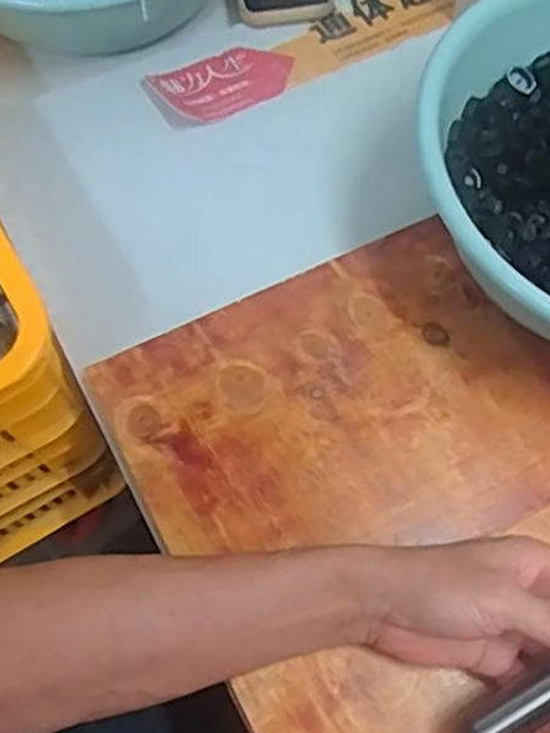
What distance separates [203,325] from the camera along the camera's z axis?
519 millimetres

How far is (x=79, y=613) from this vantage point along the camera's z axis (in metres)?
0.383

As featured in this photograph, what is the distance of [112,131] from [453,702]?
18.81 inches

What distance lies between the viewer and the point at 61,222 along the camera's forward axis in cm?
57.7

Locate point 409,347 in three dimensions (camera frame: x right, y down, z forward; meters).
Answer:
(0.095, -0.012, 0.516)

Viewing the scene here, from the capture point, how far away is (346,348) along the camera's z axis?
0.513 meters

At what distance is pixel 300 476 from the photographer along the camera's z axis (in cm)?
47.7

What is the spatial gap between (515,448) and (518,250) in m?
0.131

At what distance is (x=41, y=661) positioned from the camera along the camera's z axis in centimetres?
37.5

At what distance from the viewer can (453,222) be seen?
0.470m

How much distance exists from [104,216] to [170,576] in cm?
29.4

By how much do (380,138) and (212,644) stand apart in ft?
1.382

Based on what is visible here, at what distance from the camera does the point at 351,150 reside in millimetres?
619

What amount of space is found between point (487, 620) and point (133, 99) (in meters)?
0.474

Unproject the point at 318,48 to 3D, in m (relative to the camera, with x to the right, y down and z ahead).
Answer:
(0.040, -0.268, 0.650)

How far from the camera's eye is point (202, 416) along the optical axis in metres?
0.493

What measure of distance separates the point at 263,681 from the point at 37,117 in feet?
1.503

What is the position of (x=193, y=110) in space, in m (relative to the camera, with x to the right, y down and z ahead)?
(-0.063, -0.204, 0.619)
